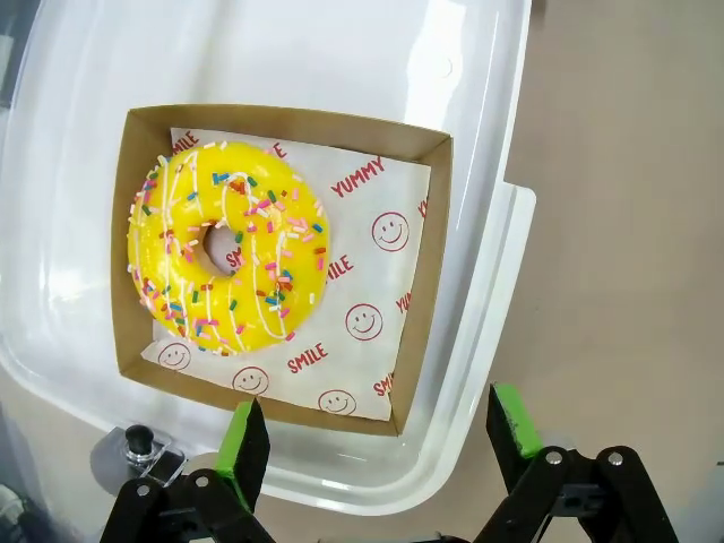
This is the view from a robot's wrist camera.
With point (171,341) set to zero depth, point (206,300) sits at -4 cm.
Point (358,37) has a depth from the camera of 17 cm.
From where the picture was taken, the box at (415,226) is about 18 cm away.
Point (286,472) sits 20 cm from the camera.
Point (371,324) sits 19 cm from the camera.
